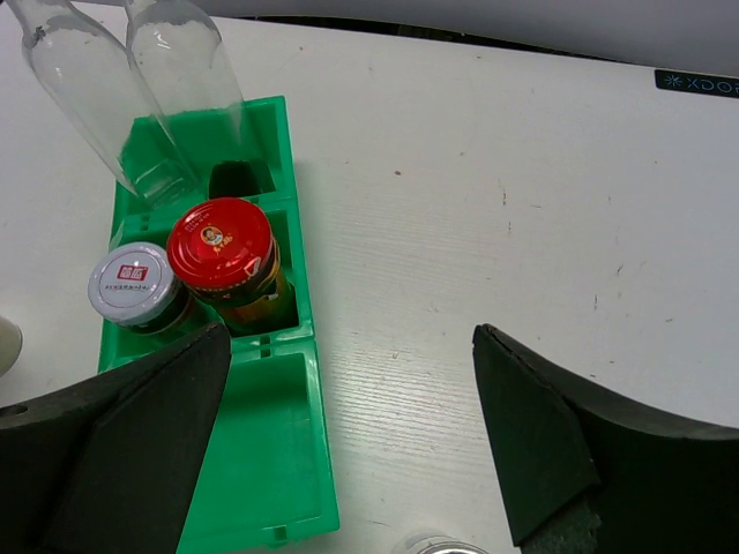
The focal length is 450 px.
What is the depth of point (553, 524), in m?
0.09
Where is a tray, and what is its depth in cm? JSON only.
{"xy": [303, 451], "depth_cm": 35.3}
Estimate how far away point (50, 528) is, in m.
0.07
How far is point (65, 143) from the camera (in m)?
0.51
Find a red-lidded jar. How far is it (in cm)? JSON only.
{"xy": [221, 245], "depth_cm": 27.9}
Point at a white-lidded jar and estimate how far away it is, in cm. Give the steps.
Location: (133, 283)
Opposite edges: (111, 253), (167, 335)
Apparent size = sqrt((167 - 111)**2 + (335 - 253)**2) = 99 px
True size ~ 7.2 cm
Depth = focal length * true size / apparent size = 450 * 7.2 / 99 = 32.7 cm
